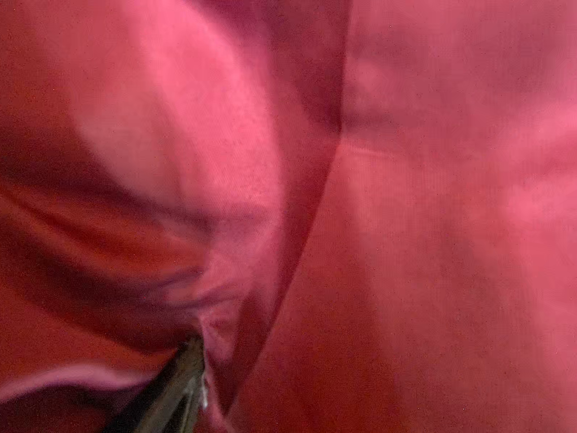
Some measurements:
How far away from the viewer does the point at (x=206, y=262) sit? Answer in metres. Depth: 0.093 metres.
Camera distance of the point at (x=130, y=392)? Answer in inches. It's about 3.1 inches away.
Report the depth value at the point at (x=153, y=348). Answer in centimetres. I'd estimate 8.6 centimetres.
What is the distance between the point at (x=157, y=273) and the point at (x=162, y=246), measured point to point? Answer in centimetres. Roughly 0.9 centimetres in a straight line.
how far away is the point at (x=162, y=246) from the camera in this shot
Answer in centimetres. It's about 8.9 centimetres away.
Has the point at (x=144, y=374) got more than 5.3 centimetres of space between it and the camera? Yep
